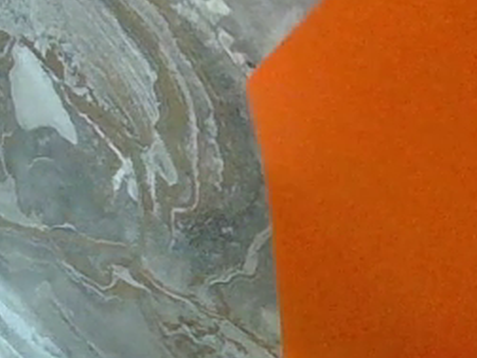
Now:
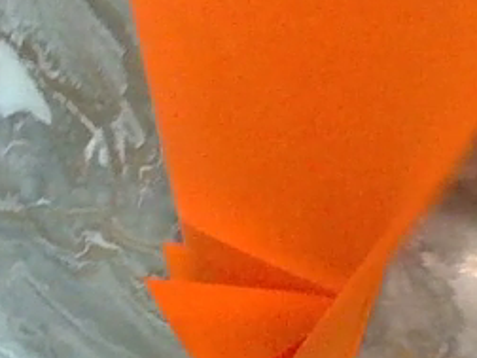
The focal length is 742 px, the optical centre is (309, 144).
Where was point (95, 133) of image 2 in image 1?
[124, 163]
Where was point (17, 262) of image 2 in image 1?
[43, 282]
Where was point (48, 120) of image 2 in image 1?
[73, 140]
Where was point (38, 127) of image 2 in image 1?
[63, 147]
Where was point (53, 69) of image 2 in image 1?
[79, 85]
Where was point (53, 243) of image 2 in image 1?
[79, 270]
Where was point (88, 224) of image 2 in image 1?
[115, 258]
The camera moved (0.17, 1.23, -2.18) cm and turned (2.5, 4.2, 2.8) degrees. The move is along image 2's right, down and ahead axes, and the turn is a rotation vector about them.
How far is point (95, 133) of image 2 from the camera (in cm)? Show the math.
In image 1: (124, 163)
Lens distortion: small
Without the rotation = (124, 163) rotated by (-2.5, -4.2, -2.8) degrees = (67, 207)
Shift in y = 207 - 133 = 74 px
Pixels from centre = 207 - 144 = 63 px
Depth = (focal length * move down - pixels from centre * move ahead) / shift = (742 * 1.23 - 63 * (-2.18)) / 74 = (912.66 - (-137.34)) / 74 = 1050 / 74 = 14.2 cm
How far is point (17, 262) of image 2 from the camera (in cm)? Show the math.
In image 1: (43, 282)
Lens distortion: small
Without the rotation = (43, 282) rotated by (-2.5, -4.2, -2.8) degrees = (-15, 335)
Shift in y = 335 - 262 = 73 px
Pixels from centre = 335 - 144 = 191 px
Depth = (focal length * move down - pixels from centre * move ahead) / shift = (742 * 1.23 - 191 * (-2.18)) / 73 = (912.66 - (-416.38)) / 73 = 1329.04 / 73 = 18.2 cm
